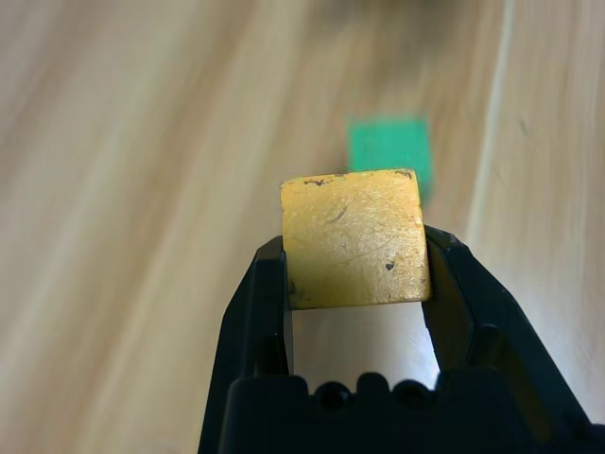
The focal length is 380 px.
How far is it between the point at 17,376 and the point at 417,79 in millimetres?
370

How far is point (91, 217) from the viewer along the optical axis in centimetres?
30.2

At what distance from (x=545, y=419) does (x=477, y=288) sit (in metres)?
0.03

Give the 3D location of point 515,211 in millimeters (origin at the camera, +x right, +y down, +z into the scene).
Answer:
(140, -11, 245)

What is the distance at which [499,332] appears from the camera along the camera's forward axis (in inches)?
3.02

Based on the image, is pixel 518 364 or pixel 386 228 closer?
pixel 518 364

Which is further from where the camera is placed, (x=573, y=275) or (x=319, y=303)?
(x=573, y=275)

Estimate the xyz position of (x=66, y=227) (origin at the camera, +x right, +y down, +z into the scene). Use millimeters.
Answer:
(-193, 0, 303)

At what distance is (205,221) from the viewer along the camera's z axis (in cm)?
28.2

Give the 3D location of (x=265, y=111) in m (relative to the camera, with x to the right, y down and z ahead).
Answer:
(-0.031, -0.095, 0.306)

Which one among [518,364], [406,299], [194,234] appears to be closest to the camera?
[518,364]

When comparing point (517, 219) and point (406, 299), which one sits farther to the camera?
point (517, 219)

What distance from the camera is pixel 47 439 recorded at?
24.8cm

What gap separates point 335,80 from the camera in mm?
304

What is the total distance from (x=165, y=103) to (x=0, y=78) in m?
0.19

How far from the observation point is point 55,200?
0.31 meters

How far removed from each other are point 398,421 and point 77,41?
452 mm

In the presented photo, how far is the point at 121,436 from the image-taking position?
24.0cm

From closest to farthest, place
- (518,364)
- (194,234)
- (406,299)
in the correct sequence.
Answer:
(518,364) → (406,299) → (194,234)

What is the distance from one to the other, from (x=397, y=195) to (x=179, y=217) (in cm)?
21.9

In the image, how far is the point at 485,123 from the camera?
26.9 cm

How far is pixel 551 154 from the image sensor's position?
25.3cm
